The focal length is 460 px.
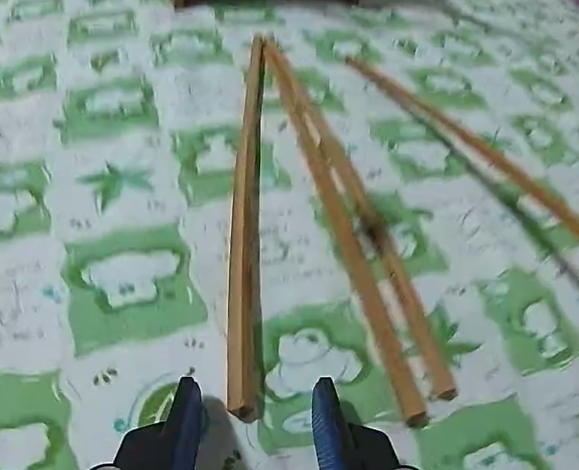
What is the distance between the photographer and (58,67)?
21.6 cm

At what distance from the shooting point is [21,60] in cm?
22.0

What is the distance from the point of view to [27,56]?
0.22 meters

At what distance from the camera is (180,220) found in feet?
0.54

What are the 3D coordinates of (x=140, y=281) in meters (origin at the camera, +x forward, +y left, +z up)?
(0.145, 0.049, -0.015)

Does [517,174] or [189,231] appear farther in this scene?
[517,174]

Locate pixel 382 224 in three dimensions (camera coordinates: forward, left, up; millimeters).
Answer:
(177, -36, 4)

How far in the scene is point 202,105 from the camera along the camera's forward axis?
0.682 ft

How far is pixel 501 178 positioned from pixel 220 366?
0.527 ft

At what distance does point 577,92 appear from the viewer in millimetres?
297

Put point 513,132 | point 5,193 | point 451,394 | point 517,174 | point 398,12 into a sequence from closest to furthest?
1. point 451,394
2. point 5,193
3. point 517,174
4. point 513,132
5. point 398,12

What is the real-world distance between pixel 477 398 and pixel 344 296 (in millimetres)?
57

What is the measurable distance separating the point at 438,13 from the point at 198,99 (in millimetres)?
233

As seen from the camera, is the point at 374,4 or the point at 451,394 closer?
the point at 451,394

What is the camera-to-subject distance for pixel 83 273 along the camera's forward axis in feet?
0.47

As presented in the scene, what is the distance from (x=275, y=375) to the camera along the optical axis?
0.13 metres

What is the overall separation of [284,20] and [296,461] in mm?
258

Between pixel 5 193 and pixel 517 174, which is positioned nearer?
pixel 5 193

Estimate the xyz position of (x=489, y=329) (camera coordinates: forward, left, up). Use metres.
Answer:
(0.154, -0.073, -0.033)

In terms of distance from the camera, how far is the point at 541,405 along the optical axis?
5.38 inches

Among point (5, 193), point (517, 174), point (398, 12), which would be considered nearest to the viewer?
point (5, 193)

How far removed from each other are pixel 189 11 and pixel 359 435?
0.27 m

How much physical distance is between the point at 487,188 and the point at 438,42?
0.482ft
